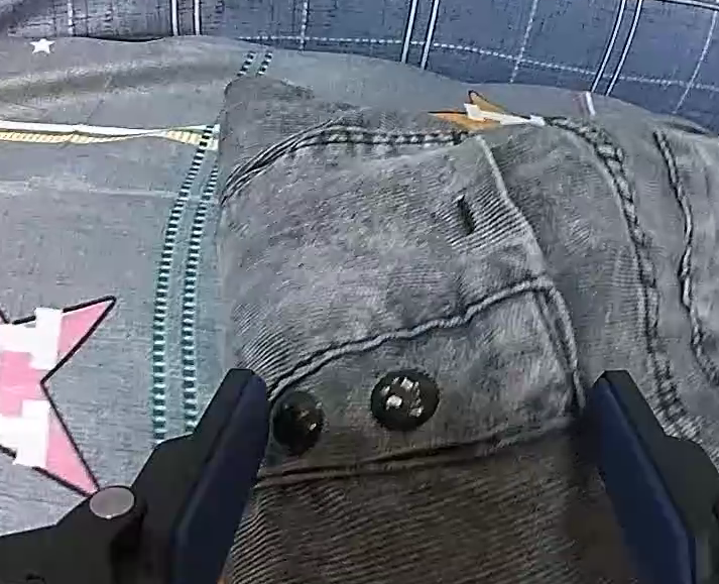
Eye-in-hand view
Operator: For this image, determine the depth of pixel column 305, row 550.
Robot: Looks like 11.4 centimetres.
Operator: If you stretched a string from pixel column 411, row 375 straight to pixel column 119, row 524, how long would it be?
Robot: They're about 6.9 centimetres apart.
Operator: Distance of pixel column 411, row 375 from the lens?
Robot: Approximately 12.7 centimetres.
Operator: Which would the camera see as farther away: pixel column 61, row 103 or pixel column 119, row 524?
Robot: That would be pixel column 61, row 103.
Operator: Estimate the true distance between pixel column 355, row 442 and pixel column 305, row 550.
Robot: Around 2.4 centimetres.
